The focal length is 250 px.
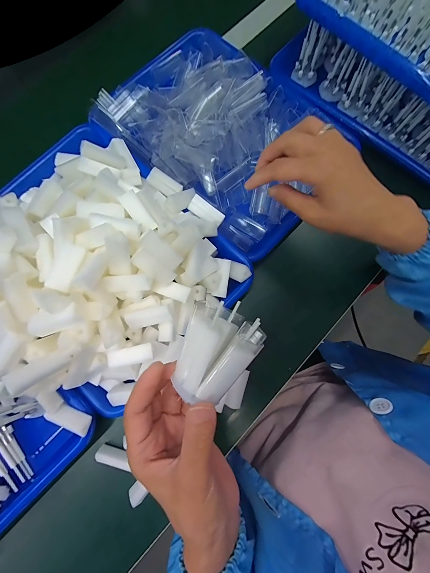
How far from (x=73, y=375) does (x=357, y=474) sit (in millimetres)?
274

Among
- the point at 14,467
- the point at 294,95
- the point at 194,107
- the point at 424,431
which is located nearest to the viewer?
the point at 424,431

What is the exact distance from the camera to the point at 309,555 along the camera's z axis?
181 mm

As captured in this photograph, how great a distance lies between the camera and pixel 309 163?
0.205 m

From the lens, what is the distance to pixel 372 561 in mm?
165

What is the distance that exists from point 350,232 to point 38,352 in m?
0.304

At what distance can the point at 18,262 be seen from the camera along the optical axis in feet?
0.748

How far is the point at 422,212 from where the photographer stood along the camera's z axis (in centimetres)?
23.2

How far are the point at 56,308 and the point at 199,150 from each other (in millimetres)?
268

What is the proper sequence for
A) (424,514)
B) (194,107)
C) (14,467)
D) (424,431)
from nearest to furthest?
(424,514)
(424,431)
(14,467)
(194,107)

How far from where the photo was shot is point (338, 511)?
19.8 cm

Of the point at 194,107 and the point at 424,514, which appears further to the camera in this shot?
the point at 194,107

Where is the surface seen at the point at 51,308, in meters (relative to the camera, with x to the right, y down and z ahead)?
(-0.135, 0.018, 0.203)

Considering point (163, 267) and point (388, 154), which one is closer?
point (163, 267)

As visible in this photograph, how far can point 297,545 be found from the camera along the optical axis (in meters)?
0.189

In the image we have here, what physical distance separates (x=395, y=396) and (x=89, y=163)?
422mm

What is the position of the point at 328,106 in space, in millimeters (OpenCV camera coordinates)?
(163, -259, 354)

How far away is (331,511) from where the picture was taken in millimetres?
201

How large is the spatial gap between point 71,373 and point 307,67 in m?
0.520

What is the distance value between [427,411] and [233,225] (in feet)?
0.934

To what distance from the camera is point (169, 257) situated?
251mm

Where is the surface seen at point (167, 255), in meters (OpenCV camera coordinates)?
(-0.048, -0.032, 0.249)
